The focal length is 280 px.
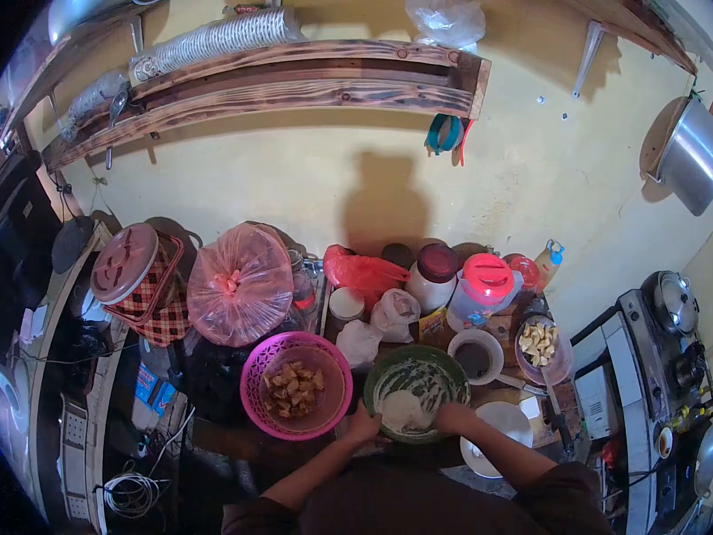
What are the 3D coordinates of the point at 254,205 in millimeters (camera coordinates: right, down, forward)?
(-287, -171, 719)

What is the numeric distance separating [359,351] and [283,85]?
20.37 inches

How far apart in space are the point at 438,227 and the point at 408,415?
498 mm

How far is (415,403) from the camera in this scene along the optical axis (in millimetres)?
612

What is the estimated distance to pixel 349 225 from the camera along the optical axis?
0.759 m

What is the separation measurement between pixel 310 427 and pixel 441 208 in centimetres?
62.9

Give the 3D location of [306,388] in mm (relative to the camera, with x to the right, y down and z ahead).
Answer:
(-126, 290, 614)

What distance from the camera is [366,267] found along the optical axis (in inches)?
25.60

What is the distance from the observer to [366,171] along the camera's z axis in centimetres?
61.3

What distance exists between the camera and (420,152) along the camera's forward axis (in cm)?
55.2

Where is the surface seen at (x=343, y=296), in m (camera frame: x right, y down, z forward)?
(-0.035, 0.074, 0.705)

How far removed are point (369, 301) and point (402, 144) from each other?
0.394m

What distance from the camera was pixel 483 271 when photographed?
575 millimetres

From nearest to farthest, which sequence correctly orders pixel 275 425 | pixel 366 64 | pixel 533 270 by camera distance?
pixel 366 64 → pixel 275 425 → pixel 533 270

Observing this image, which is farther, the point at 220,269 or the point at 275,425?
the point at 220,269

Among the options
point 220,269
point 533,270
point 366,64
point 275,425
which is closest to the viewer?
point 366,64

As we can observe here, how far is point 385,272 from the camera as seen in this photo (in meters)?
0.667

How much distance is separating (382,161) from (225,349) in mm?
578

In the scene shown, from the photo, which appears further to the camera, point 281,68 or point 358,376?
point 358,376

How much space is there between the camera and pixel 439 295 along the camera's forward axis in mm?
700

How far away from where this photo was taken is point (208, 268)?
610mm

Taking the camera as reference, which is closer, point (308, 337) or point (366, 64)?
point (366, 64)

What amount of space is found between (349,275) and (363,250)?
152mm
